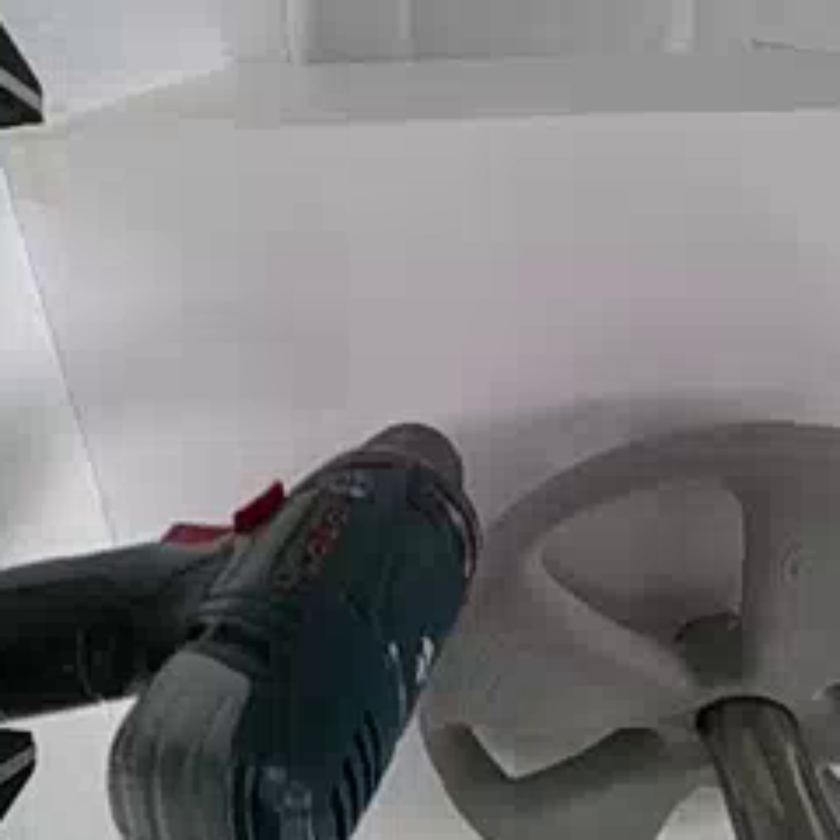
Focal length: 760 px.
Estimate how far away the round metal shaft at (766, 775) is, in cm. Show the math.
Real size: about 3.4 cm
Edge pixels: (727, 792), (807, 759)
Apparent size = sqrt((807 - 727)^2 + (792 - 759)^2) = 87 px
Distance from the camera = focal length * real size / apparent size = 760 * 3.4 / 87 = 29.7 cm
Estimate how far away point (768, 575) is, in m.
0.269
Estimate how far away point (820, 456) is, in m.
0.260
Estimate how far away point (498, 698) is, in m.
0.320
